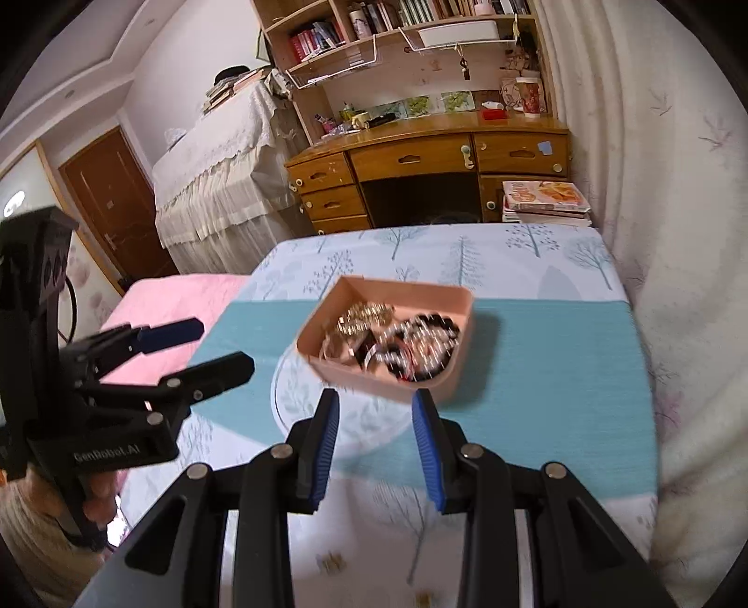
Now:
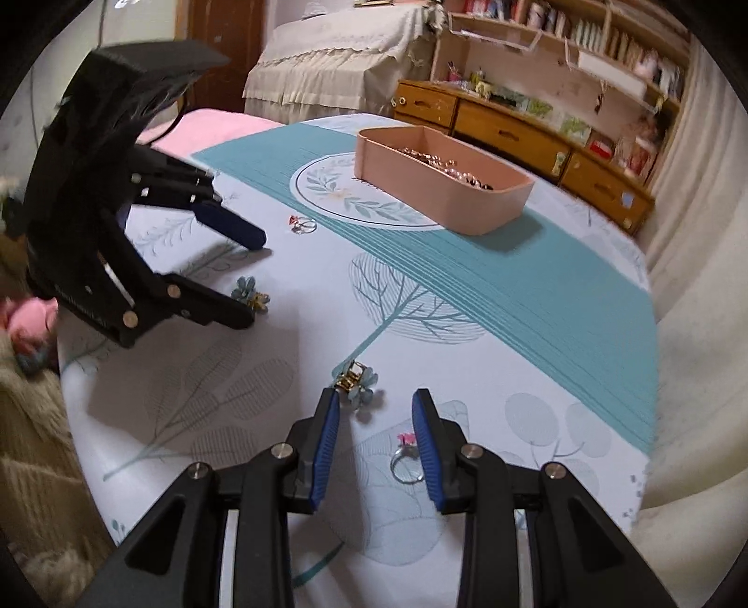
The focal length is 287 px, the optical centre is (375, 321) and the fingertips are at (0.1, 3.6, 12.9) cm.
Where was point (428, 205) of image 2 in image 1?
[397, 399]
